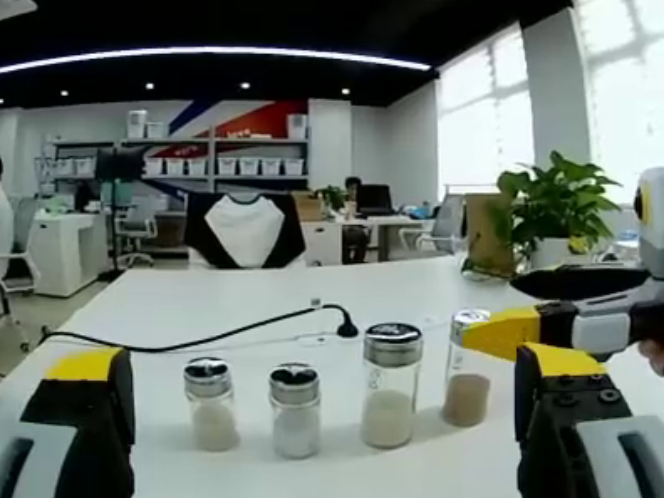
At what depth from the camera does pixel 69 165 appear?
4153mm

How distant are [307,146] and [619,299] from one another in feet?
16.99

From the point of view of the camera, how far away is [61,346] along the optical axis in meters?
0.43

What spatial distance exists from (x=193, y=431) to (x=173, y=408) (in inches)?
2.15

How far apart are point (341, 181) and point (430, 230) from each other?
2467 millimetres

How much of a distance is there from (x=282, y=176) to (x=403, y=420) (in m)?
4.83

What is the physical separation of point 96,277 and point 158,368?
361.9cm

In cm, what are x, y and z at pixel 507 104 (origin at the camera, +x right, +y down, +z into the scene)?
(173.7, -135.4, 293.1)

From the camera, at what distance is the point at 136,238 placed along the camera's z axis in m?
4.31

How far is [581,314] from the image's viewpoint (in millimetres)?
149

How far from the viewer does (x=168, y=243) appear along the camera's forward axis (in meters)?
4.49

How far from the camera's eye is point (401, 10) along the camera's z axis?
2923mm

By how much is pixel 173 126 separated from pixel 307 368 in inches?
215.56

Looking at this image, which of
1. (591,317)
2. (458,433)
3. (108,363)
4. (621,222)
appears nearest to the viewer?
(108,363)

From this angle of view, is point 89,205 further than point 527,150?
Yes

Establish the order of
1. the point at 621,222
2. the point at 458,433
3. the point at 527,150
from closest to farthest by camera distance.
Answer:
the point at 458,433
the point at 621,222
the point at 527,150

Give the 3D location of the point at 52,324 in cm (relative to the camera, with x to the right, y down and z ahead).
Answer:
(-204.6, 65.4, 196.8)

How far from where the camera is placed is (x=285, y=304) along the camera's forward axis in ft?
2.58

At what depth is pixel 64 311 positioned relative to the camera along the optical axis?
7.385 feet

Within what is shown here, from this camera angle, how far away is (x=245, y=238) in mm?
1300

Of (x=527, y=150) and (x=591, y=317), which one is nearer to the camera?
(x=591, y=317)

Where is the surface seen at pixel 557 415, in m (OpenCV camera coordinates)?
(0.056, 0.044, 0.068)

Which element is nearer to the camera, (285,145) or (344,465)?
(344,465)
